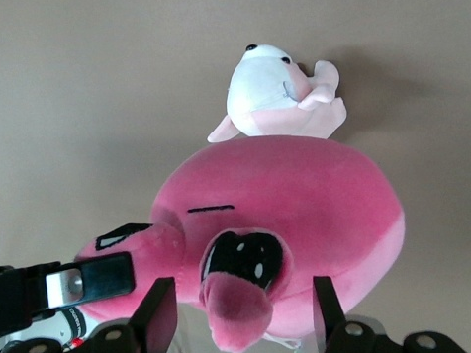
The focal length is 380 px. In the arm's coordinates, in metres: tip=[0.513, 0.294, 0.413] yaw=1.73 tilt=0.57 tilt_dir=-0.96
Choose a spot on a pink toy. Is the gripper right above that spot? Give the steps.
Pink toy: at (258, 216)
Going straight down, the gripper lands at: (243, 293)
Error right in the image ≈ -0.016 m (as if seen from straight overhead; perspective puts the point's pixel right of the landing spot)
Error up in the image ≈ 0.014 m
Image right, in the arm's axes = (cos(yaw), sin(yaw)) = (cos(1.73), sin(1.73)) = (-0.159, 0.987)
Image up, in the arm's axes = (-sin(yaw), cos(yaw)) = (-0.987, -0.159)
Move = error right * image right + error up * image up = -0.016 * (-0.159, 0.987) + 0.014 * (-0.987, -0.159) = (-0.011, -0.018) m
Goal = tip + move = (0.513, 0.294) + (-0.011, -0.018) = (0.502, 0.276) m
Distance to move = sqrt((-0.011)^2 + (-0.018)^2) = 0.021 m
Lined up (within 0.02 m)? 0.021 >= 0.02, so no
